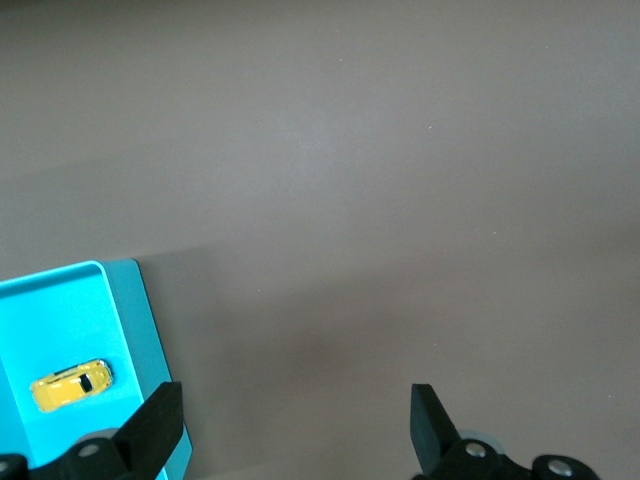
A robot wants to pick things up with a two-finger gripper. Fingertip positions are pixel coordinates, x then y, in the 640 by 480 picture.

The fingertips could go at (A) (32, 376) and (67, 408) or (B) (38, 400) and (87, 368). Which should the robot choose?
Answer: A

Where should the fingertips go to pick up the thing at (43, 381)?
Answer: [[67, 360], [86, 400]]

